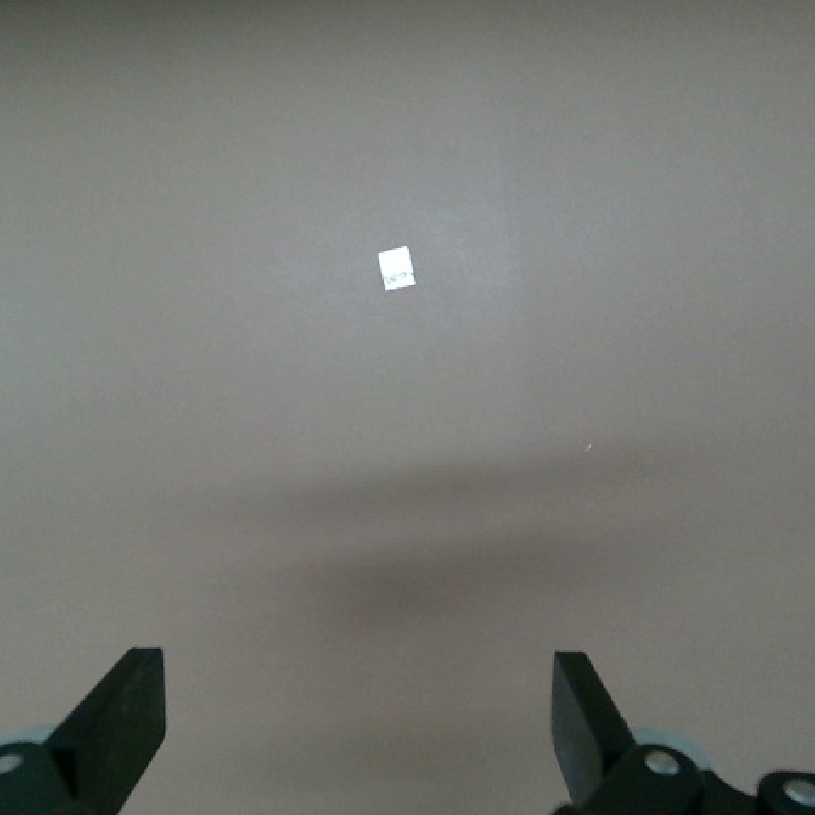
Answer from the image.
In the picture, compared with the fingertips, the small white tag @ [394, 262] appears higher.
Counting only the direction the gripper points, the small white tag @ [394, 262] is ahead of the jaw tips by 0.37m.
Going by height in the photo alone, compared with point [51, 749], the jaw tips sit higher.
